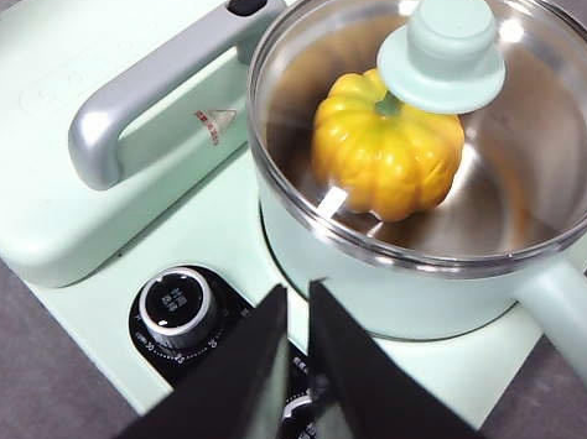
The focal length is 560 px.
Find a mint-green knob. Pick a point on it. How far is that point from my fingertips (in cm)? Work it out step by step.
Where the fingertips would meet: at (300, 301), depth ≈ 12.3 cm
Mint-green knob: at (441, 63), depth ≈ 20.1 cm
Ahead = object depth - fingertip depth = 20.1 - 12.3 = 7.8 cm
Right of the fingertips ≈ 5.1 cm
Down from the fingertips ≈ -6.7 cm
Distance = √(ahead² + right² + down²) = √(7.8² + 5.1² + (-6.7)²) = 11.5 cm
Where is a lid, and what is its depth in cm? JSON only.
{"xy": [549, 145], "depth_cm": 25.9}
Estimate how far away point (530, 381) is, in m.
0.308
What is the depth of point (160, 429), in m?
0.070
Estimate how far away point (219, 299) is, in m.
0.277
